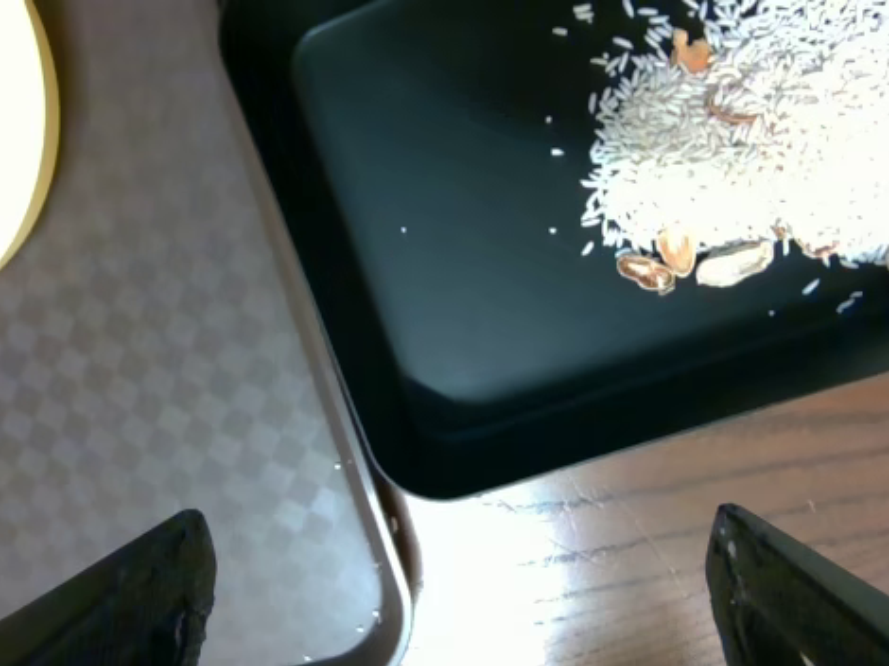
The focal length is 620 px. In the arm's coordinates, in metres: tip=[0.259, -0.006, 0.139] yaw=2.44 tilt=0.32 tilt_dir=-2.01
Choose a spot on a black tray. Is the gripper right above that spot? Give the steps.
Black tray: pixel (522, 368)
Going straight down, the gripper lands at: (483, 382)
Error right in the picture ≈ 0.015 m
Error up in the picture ≈ 0.007 m
Picture right, in the arm's axes = (cos(yaw), sin(yaw)) = (cos(2.44), sin(2.44)) = (-0.764, 0.645)
Picture up, in the arm's axes = (-sin(yaw), cos(yaw)) = (-0.645, -0.764)
Move = error right * picture right + error up * picture up = 0.015 * (-0.764, 0.645) + 0.007 * (-0.645, -0.764) = (-0.016, 0.004) m
New position = tip + move = (0.259, -0.006) + (-0.016, 0.004) = (0.243, -0.002) m
Length of the move = sqrt((-0.016)^2 + 0.004^2) = 0.016 m
Lined up (within 0.02 m)? 0.016 < 0.02, so yes
